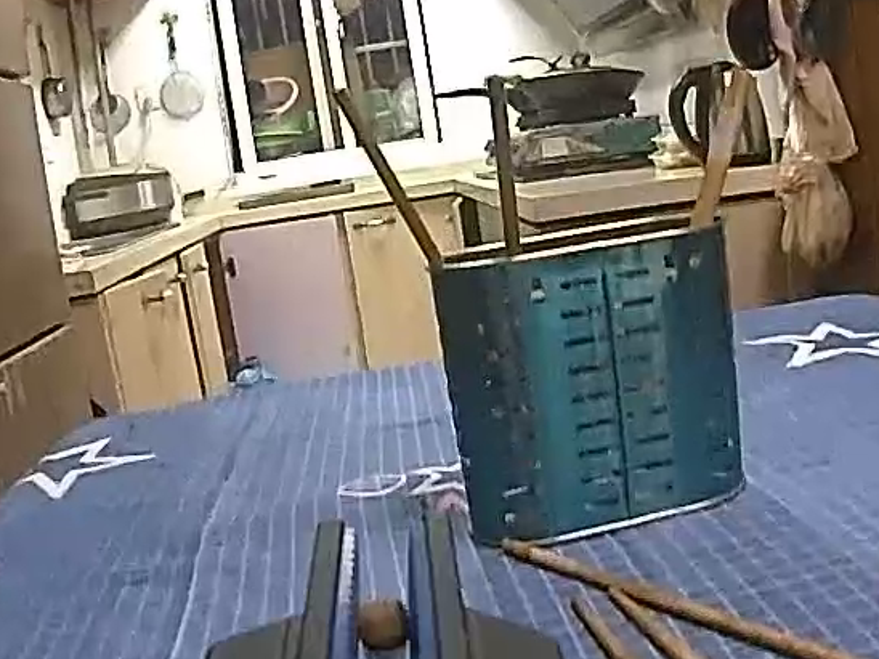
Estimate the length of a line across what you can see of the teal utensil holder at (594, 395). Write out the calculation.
True span ≈ 14.6 cm
Edges: (451, 403), (737, 368)
Span in pixels = √((737 − 451)² + (403 − 368)²) = 288 px
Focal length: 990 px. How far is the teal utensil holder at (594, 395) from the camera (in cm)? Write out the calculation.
Depth = focal length × true span / span in pixels = 990 × 14.6 / 288 = 50.2 cm
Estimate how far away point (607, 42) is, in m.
2.83
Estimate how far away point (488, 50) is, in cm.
357.1
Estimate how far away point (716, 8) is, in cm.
210.9
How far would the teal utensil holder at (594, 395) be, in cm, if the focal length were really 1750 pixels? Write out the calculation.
Depth = focal length × true span / span in pixels = 1750 × 14.6 / 288 = 88.7 cm
